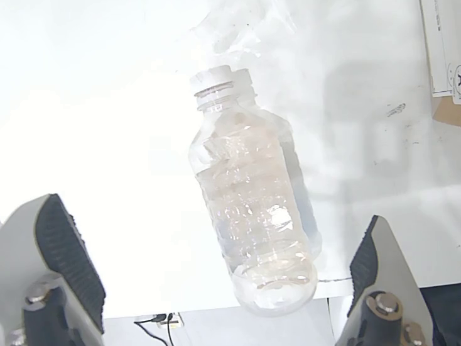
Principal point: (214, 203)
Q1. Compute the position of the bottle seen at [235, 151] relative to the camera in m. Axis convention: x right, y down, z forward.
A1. (0.010, -0.035, 0.202)

